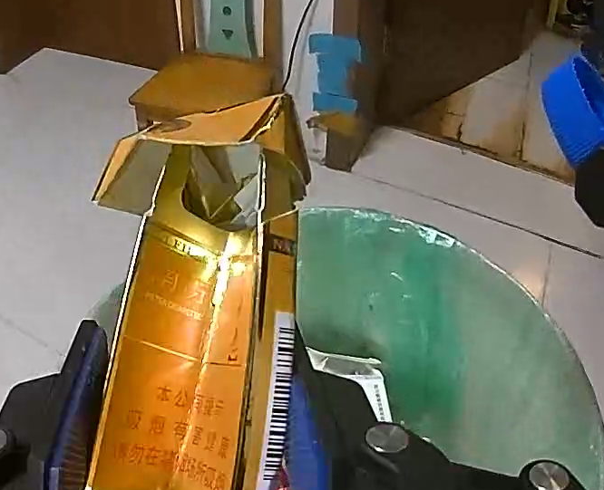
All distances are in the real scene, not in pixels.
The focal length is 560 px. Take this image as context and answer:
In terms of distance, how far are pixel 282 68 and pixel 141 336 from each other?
121.0 centimetres

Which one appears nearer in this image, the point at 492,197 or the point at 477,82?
the point at 492,197

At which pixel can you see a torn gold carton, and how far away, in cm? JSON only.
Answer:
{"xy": [201, 354], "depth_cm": 8.8}

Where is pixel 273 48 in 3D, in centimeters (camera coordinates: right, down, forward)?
(-5.4, -43.4, 118.3)

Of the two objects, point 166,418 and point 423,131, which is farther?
point 423,131

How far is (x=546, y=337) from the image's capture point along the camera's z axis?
0.23 meters

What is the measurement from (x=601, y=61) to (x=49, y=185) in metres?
1.96

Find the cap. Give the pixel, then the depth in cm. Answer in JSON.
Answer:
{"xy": [582, 119], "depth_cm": 9.7}

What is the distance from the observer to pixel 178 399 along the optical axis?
0.276ft

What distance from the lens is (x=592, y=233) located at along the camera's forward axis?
1.25m

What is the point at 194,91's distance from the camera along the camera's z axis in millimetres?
1109

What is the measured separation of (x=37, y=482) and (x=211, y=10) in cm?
123.5

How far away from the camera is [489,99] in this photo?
5.373ft

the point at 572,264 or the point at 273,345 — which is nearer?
the point at 273,345

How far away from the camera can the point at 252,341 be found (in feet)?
0.29

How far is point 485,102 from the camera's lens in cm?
162.2

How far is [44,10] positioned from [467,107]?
4.795ft

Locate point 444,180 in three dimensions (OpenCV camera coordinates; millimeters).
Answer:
(361, -153, 1360)

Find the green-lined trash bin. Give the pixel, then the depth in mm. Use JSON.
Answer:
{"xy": [451, 300], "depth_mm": 265}

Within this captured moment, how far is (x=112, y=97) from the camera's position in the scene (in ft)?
5.17
